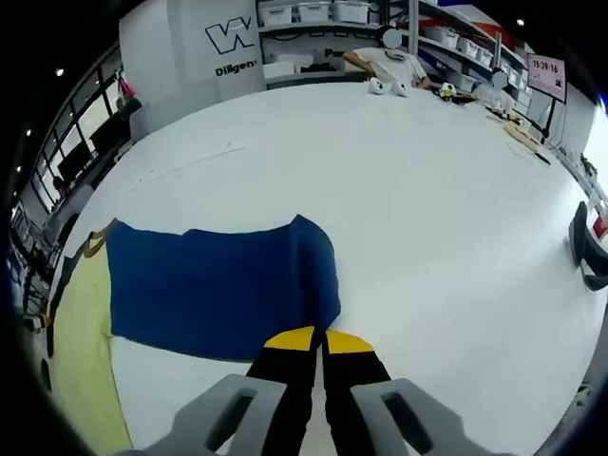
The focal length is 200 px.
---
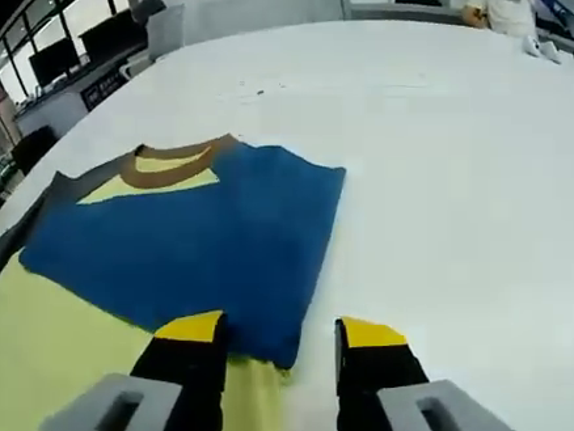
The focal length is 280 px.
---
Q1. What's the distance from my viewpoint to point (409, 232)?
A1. Approx. 16.4 centimetres

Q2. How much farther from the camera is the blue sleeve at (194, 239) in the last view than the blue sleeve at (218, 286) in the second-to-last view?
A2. 4.0 centimetres

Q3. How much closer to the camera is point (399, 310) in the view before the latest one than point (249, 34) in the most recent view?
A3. 61.2 centimetres

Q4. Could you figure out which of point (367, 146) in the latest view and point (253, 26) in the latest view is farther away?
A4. Point (253, 26) in the latest view

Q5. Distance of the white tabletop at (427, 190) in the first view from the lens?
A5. Approx. 20.7 centimetres

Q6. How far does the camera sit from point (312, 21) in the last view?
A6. Approx. 79.6 centimetres

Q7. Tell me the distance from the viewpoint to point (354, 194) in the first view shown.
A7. Approx. 20.7 centimetres

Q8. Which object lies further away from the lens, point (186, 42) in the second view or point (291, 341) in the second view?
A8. Point (186, 42) in the second view

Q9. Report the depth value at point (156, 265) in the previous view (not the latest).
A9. Approx. 16.0 centimetres

